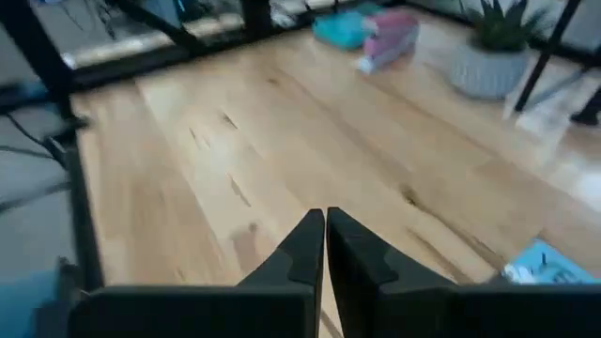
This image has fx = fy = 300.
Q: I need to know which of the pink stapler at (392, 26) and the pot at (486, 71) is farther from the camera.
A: pink stapler
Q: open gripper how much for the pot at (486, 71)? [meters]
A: 0.061
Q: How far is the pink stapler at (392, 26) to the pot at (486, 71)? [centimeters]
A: 16.9
